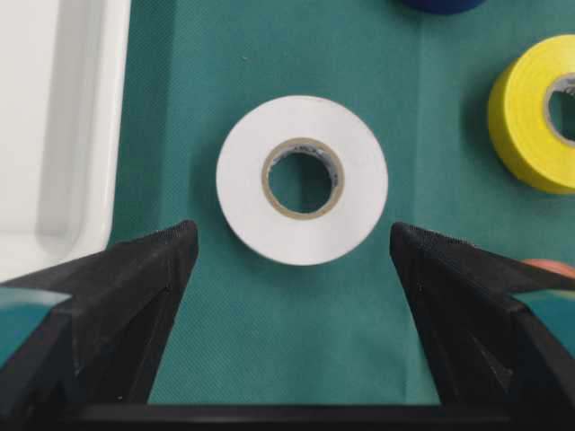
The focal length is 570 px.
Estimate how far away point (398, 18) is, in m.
0.29
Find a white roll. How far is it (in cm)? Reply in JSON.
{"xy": [314, 126], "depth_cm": 25.6}
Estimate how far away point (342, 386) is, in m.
0.26
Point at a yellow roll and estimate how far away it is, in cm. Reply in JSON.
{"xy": [532, 148], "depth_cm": 26.4}
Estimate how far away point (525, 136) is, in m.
0.27
